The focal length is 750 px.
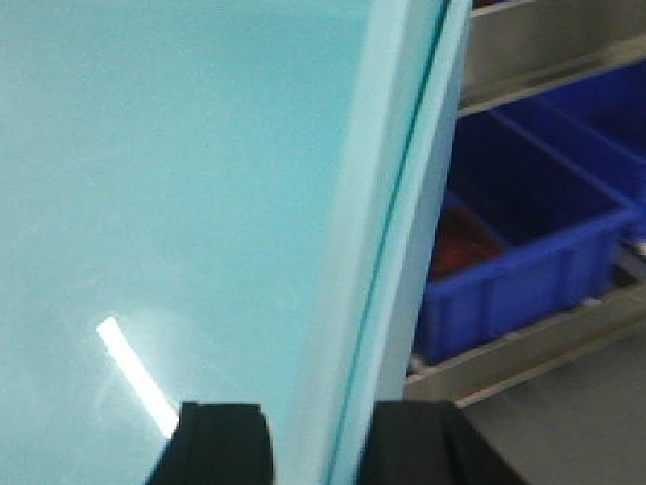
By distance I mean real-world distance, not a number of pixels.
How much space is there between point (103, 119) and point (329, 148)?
6.7 cm

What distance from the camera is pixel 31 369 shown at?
21.8 cm

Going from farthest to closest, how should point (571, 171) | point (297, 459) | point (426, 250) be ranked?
point (571, 171)
point (426, 250)
point (297, 459)

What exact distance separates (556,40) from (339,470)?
2.248 ft

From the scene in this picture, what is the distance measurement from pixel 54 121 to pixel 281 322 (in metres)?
0.09

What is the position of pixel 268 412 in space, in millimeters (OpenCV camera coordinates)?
(-16, 49, 218)

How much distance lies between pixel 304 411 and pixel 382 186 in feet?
0.13

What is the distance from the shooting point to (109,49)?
0.23 m

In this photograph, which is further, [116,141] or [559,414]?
[559,414]

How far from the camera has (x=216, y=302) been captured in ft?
0.69

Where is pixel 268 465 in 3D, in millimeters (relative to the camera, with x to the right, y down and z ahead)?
(-7, 29, 98)

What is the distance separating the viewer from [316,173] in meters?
0.22

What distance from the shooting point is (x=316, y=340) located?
0.382ft

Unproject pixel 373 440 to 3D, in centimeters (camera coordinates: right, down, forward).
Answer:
(0.7, 2.7, 10.4)

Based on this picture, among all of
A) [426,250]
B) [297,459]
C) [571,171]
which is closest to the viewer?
[297,459]

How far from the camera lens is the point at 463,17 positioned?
0.508ft

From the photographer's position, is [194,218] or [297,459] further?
[194,218]

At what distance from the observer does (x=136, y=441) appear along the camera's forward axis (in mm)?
210

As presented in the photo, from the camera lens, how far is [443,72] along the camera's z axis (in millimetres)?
144

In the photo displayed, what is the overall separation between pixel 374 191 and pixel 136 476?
0.13 m

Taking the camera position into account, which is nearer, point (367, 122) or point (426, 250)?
point (367, 122)

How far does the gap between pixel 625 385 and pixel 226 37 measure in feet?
3.49

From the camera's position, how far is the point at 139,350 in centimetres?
21.0
